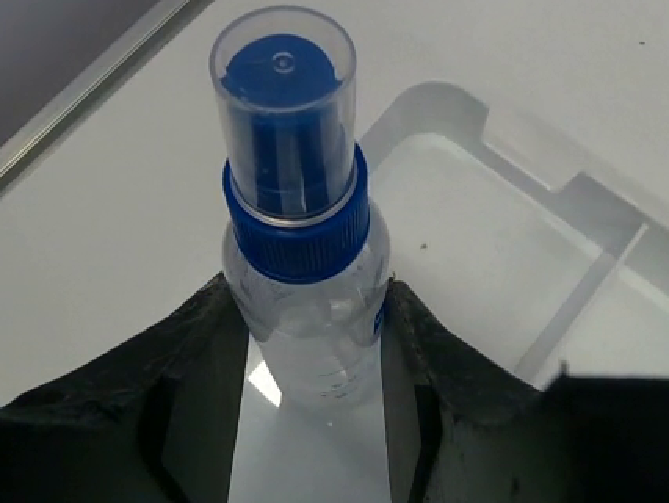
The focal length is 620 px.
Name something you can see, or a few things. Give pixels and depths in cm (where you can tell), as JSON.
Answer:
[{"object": "small clear bottle", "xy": [304, 271]}, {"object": "tray", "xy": [464, 104], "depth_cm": 19.5}]

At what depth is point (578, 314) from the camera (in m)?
0.196

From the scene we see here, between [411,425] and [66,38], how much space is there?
247 mm

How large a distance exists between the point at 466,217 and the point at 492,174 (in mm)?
18

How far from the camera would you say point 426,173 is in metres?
0.211

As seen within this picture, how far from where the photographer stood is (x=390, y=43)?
22.6 centimetres

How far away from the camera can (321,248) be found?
0.342 ft

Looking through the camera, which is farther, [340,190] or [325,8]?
[325,8]

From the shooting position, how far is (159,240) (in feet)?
0.697

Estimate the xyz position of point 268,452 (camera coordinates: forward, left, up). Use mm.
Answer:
(191, 20, -61)

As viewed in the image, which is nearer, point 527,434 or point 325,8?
point 527,434

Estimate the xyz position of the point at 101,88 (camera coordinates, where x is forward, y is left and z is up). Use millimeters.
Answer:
(246, 95, 66)

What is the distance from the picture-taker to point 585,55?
221mm

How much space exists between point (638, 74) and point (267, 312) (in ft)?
0.570

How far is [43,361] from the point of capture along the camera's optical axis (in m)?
0.204

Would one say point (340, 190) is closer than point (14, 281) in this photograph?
Yes

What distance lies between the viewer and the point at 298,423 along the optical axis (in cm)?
19.3
